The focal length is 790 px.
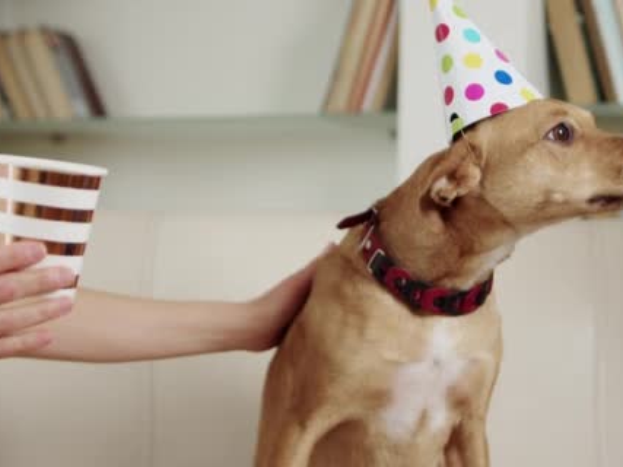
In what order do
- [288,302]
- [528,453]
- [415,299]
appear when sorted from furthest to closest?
1. [528,453]
2. [288,302]
3. [415,299]

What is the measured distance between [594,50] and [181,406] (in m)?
0.97

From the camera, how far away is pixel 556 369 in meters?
1.26

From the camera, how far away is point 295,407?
0.88 metres

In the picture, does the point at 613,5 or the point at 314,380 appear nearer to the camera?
the point at 314,380

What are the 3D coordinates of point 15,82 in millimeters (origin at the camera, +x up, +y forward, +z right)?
(376, 2021, -735)

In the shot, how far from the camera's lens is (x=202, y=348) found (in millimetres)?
1026

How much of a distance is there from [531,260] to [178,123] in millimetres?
958

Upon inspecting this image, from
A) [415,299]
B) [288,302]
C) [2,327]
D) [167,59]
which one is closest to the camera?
[2,327]

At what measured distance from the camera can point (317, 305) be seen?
2.98ft

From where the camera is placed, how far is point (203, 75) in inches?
78.5

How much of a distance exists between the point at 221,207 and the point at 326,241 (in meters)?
0.65

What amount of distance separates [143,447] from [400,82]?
32.4 inches

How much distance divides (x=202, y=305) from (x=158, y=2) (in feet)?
4.05

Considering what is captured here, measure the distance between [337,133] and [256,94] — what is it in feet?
0.78

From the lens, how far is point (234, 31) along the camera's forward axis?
1946 millimetres

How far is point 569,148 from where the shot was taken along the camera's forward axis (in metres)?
0.84

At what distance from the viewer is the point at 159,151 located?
2.08m

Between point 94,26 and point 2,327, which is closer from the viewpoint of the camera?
point 2,327

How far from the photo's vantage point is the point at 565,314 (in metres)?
1.26

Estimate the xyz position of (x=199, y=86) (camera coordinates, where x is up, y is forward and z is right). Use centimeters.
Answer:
(37, 200, -28)

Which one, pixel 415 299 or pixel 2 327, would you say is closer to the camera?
pixel 2 327

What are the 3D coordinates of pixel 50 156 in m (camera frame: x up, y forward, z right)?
(0.21, 2.21, -0.71)
